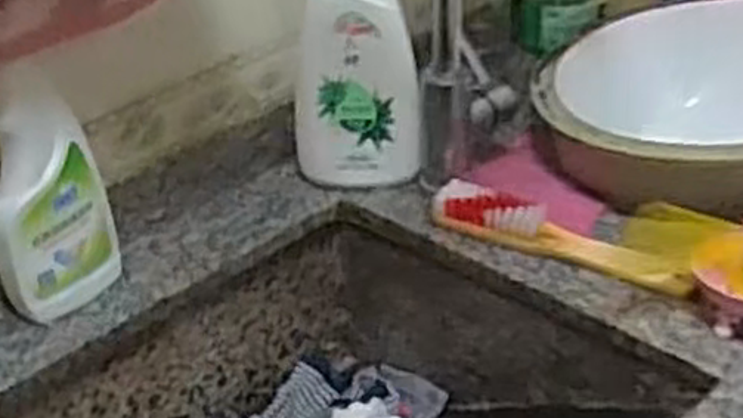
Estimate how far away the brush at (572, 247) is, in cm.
92.9
